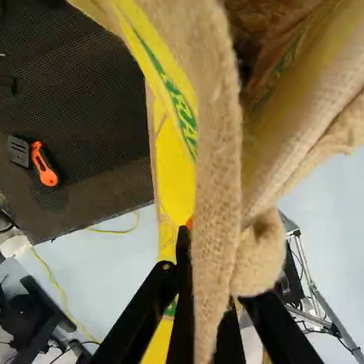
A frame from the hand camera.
Query: how far point (4, 268) from point (24, 289)
a: 33cm
b: 14cm
c: 52cm
d: 22cm
Result: d: 22cm
Query: In this picture, how far from the camera is the box cutter at (45, 164)?
a: 44cm
b: 75cm
Result: a: 44cm
Query: At what distance from the camera does point (105, 314) appear?
a: 482cm
b: 267cm
c: 148cm
Result: c: 148cm
